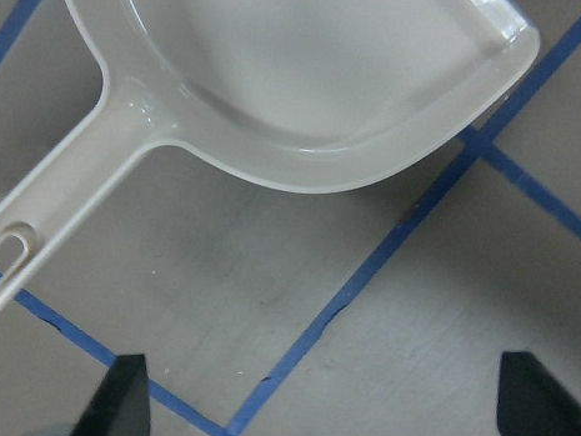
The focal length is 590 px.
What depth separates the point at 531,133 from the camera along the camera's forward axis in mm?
322

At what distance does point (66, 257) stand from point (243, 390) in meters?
0.134

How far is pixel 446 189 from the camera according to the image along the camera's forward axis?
0.331 m

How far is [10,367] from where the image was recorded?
1.188 ft

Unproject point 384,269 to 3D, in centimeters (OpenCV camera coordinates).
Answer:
(5.5, 3.0, 34.2)

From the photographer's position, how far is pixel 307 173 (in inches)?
12.29

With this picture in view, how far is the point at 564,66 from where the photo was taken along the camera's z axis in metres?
0.314

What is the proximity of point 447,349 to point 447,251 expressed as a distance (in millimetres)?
61

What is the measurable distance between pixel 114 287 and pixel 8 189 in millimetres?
83

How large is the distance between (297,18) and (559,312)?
8.91 inches

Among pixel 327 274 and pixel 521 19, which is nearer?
pixel 521 19

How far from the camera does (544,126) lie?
32.2 centimetres

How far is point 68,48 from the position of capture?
316mm

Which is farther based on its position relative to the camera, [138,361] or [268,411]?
[268,411]

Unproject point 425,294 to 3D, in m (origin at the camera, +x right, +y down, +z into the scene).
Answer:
(0.079, 0.045, 0.345)

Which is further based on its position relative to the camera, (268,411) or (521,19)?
(268,411)

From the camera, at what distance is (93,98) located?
322 millimetres

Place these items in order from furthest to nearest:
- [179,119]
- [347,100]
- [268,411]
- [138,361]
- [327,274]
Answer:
[268,411], [327,274], [347,100], [179,119], [138,361]

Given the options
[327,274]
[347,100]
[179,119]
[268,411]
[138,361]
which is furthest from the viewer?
[268,411]

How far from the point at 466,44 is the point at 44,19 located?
226 millimetres

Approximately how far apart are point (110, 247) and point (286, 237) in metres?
0.104

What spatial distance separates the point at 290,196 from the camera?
33.3cm

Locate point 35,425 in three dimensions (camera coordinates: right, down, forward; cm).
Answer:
(-16.3, 13.3, 37.1)
